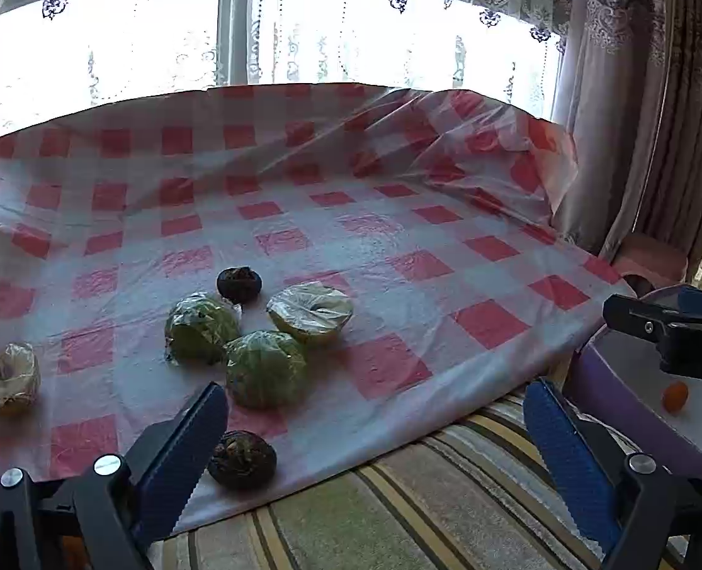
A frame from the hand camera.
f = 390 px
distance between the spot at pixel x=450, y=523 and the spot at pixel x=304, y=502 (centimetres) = 7.8
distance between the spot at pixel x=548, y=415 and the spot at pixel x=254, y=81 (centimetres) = 84.1
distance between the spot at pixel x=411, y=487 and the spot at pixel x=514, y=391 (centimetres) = 14.0
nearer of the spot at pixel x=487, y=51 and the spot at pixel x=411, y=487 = spot at pixel x=411, y=487
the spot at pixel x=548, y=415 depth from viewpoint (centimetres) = 8.8
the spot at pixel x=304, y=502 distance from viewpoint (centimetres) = 18.5
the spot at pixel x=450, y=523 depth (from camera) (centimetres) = 15.5
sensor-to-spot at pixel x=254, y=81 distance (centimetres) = 73.4
